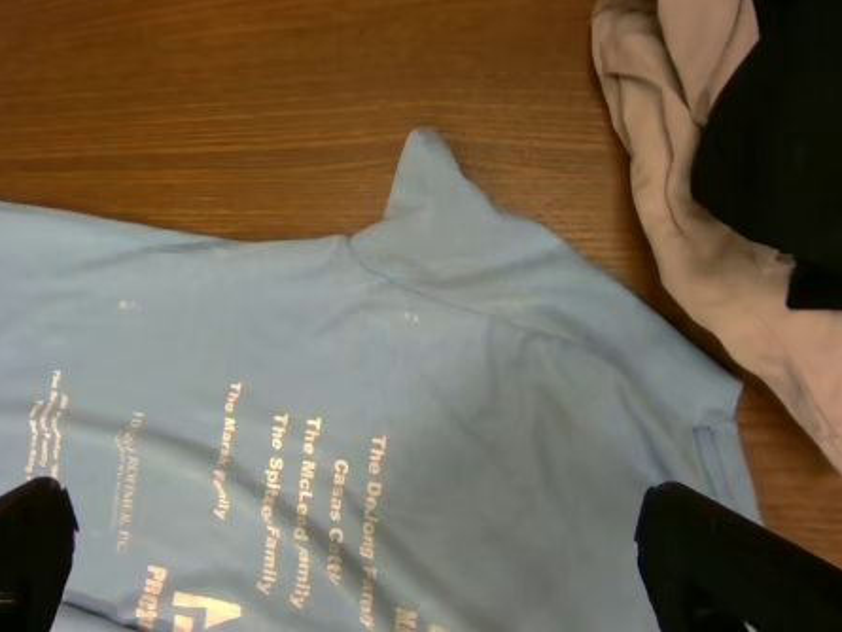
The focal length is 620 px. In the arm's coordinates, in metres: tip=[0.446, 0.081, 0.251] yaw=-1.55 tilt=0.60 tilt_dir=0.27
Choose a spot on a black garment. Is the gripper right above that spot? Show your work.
Black garment: pixel (827, 167)
Where the gripper would land: (433, 417)
Offset right in the picture ≈ 0.149 m
Offset up in the picture ≈ 0.096 m
Picture right, in the arm's axes = (cos(yaw), sin(yaw)) = (cos(-1.55), sin(-1.55)) = (0.021, -1.000)
Picture up, in the arm's axes = (-sin(yaw), cos(yaw)) = (1.000, 0.021)
Move = offset right * picture right + offset up * picture up = 0.149 * (0.021, -1.000) + 0.096 * (1.000, 0.021) = (0.099, -0.147) m
Goal = tip + move = (0.446, 0.081) + (0.099, -0.147) = (0.545, -0.066) m
Distance to move = sqrt(0.099^2 + (-0.147)^2) = 0.177 m
Lined up (within 0.02 m)? 0.177 >= 0.02, so no
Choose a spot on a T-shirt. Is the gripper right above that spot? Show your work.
T-shirt: pixel (356, 424)
Where the gripper would land: (433, 417)
Offset right in the picture ≈ -0.044 m
Offset up in the picture ≈ -0.005 m
Picture right, in the arm's axes = (cos(yaw), sin(yaw)) = (cos(-1.55), sin(-1.55)) = (0.021, -1.000)
Picture up, in the arm's axes = (-sin(yaw), cos(yaw)) = (1.000, 0.021)
Move = offset right * picture right + offset up * picture up = -0.044 * (0.021, -1.000) + (-0.005) * (1.000, 0.021) = (-0.006, 0.044) m
Goal = tip + move = (0.446, 0.081) + (-0.006, 0.044) = (0.440, 0.125) m
Distance to move = sqrt((-0.006)^2 + 0.044^2) = 0.044 m
Lined up (within 0.02 m)? 0.044 >= 0.02, so no
